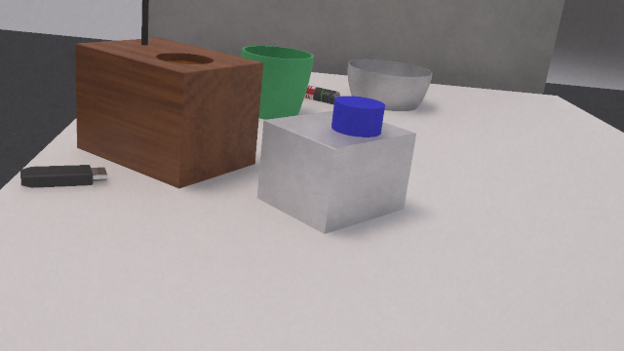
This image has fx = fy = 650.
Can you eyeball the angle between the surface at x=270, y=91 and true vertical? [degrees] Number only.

10

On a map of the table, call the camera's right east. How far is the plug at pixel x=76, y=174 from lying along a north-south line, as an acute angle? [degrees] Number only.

64

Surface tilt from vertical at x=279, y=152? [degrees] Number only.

0

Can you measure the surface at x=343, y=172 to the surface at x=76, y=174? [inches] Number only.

6.5

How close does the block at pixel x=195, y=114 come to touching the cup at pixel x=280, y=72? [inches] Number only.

3.6

